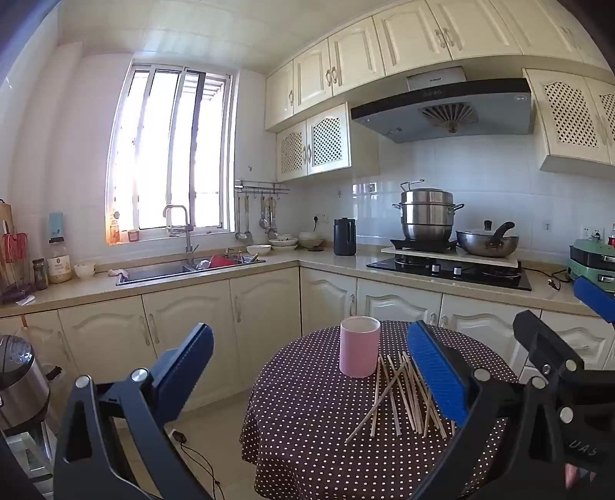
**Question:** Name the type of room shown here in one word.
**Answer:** Kitchen

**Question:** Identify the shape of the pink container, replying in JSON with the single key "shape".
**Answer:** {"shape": "cylinder"}

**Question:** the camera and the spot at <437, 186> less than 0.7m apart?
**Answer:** no

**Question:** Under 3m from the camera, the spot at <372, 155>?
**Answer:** yes

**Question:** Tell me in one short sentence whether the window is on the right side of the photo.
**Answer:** No, the window is on the left side.

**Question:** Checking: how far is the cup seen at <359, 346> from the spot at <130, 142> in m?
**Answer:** 1.781m

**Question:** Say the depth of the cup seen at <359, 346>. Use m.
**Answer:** 0.429m

